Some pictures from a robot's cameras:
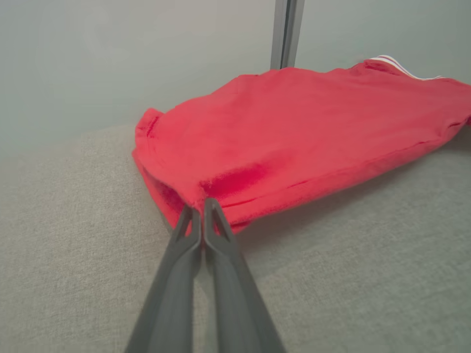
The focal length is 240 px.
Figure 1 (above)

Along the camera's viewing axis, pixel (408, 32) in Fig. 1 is 66.0cm out.
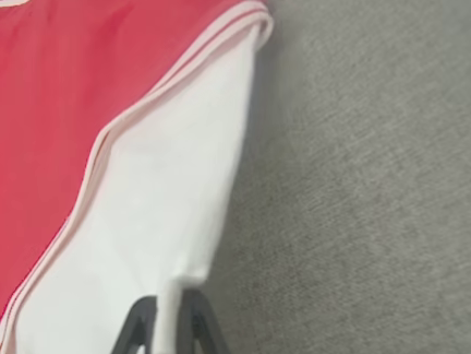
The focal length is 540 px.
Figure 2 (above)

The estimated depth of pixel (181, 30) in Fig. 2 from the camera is 19.0cm.
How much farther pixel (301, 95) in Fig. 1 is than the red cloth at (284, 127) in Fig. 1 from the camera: 5.6cm.
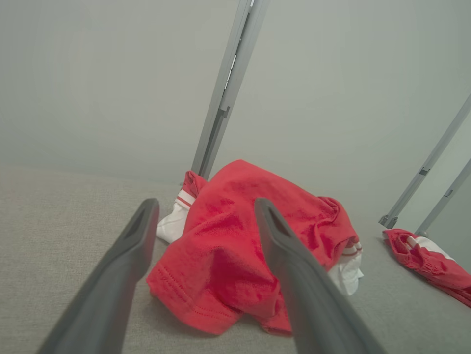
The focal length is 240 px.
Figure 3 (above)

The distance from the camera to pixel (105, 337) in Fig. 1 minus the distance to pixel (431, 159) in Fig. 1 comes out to -9.9cm.
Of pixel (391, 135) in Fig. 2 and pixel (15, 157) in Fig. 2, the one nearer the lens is pixel (391, 135) in Fig. 2.
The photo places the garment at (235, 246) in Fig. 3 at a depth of 21.4cm.
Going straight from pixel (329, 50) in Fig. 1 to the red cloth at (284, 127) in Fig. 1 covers 52.6cm.
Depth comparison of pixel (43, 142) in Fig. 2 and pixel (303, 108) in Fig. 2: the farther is pixel (43, 142) in Fig. 2.
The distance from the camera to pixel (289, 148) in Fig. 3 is 83.5cm.
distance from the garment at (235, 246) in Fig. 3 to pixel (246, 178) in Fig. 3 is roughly 7.7cm
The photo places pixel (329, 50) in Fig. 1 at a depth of 63.7cm.
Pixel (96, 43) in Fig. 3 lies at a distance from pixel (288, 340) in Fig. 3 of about 63.7cm.
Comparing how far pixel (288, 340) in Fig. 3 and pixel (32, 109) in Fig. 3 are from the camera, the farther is pixel (32, 109) in Fig. 3.
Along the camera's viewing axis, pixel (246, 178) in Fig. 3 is 26.3cm out.
